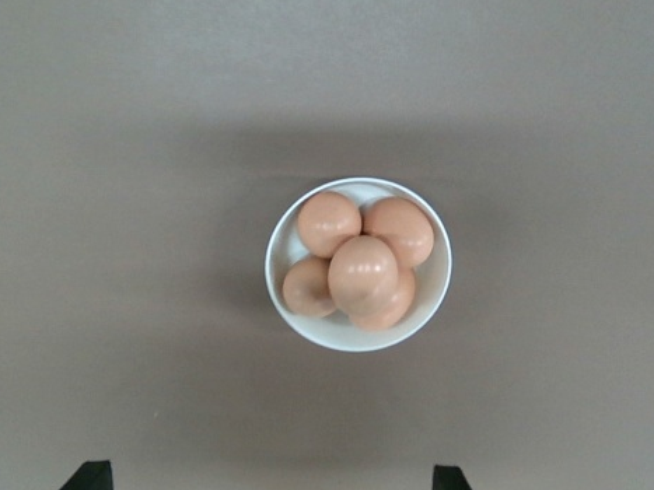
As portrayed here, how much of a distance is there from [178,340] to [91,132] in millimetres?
164

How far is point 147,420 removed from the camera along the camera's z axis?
17.15 inches

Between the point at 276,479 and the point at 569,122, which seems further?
the point at 276,479

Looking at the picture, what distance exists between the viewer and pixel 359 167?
37.7 cm

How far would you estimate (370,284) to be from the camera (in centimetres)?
32.8

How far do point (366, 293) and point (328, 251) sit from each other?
1.43 inches

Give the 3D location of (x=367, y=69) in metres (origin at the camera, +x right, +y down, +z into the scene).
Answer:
(0.026, -0.113, 0.357)

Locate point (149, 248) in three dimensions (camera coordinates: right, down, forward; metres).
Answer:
(-0.129, 0.003, 0.390)

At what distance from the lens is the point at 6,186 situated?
0.373 meters

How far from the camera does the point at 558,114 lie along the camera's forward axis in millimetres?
369

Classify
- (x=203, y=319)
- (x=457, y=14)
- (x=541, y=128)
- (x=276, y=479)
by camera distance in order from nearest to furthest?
(x=457, y=14) < (x=541, y=128) < (x=203, y=319) < (x=276, y=479)

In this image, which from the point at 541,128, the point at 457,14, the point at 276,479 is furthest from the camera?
the point at 276,479

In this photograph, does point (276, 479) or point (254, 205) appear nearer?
point (254, 205)

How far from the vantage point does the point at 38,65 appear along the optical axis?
350 millimetres

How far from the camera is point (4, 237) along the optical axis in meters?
0.384

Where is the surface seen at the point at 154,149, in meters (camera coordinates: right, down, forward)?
(-0.117, -0.065, 0.368)

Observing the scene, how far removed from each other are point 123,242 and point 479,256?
0.259 meters

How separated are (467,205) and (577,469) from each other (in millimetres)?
264

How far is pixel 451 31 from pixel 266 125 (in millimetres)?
132

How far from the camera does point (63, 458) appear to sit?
445 millimetres

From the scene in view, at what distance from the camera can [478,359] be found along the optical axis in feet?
1.397

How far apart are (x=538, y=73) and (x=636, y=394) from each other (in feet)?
0.893

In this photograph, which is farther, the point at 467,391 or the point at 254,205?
the point at 467,391
